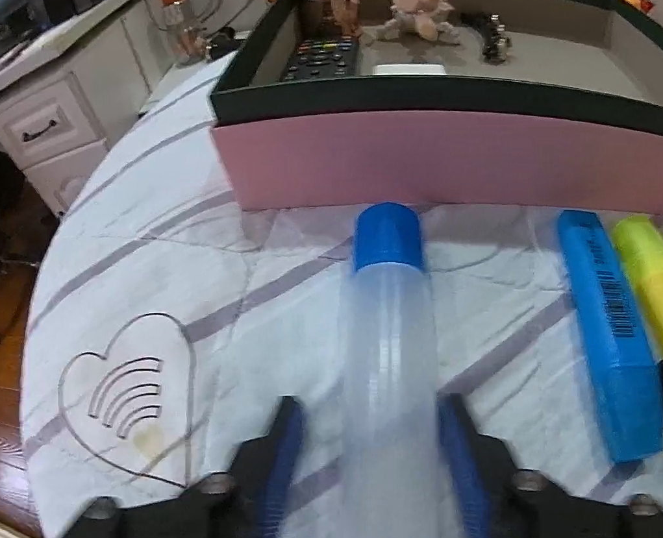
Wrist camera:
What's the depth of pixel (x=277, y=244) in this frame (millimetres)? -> That's 160 millimetres.
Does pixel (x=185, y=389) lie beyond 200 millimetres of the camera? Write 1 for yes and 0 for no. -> 0
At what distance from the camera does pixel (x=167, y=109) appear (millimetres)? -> That's 247 millimetres.
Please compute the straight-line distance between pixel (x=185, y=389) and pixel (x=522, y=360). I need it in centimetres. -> 11.4 centimetres
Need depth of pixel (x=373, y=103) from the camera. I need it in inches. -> Maybe 5.2 inches.
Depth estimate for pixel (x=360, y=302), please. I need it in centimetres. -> Close to 12.0 centimetres.
